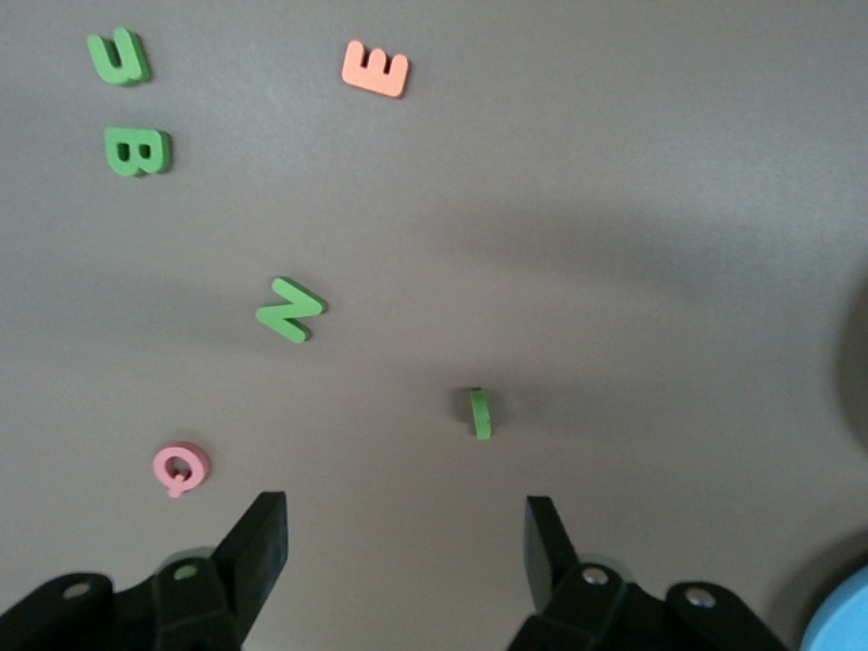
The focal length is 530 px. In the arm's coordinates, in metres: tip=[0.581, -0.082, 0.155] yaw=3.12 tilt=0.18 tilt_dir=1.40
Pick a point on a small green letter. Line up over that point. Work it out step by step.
Small green letter: pixel (137, 152)
Going straight down, the gripper lands at: (427, 364)
Gap right in the picture: about -0.152 m
Gap up in the picture: about 0.126 m
Picture right, in the arm's axes = (cos(yaw), sin(yaw)) = (cos(3.12), sin(3.12)) = (-1.000, 0.022)
Picture up, in the arm's axes = (-sin(yaw), cos(yaw)) = (-0.022, -1.000)
Move = gap right * picture right + gap up * picture up = -0.152 * (-1.000, 0.022) + 0.126 * (-0.022, -1.000) = (0.149, -0.129) m
New position = tip + move = (0.581, -0.082) + (0.149, -0.129) = (0.730, -0.211) m
Distance to move = sqrt(0.149^2 + (-0.129)^2) = 0.197 m
Lined up before the move (within 0.02 m)? 0.197 >= 0.02, so no
